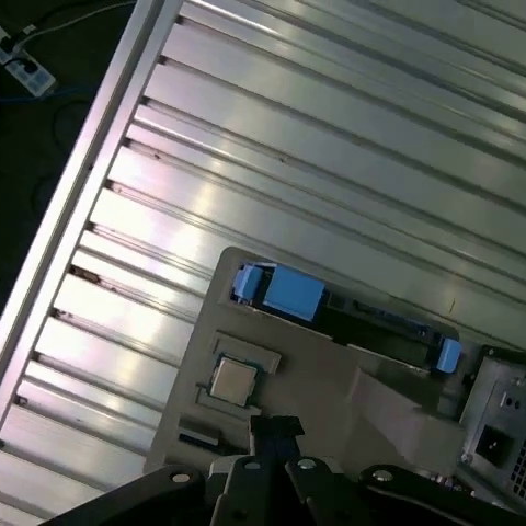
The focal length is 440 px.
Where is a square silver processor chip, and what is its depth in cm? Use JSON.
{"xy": [232, 377], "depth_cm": 35.1}
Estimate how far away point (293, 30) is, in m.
0.39
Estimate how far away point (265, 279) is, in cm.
21.8
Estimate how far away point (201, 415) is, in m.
0.36
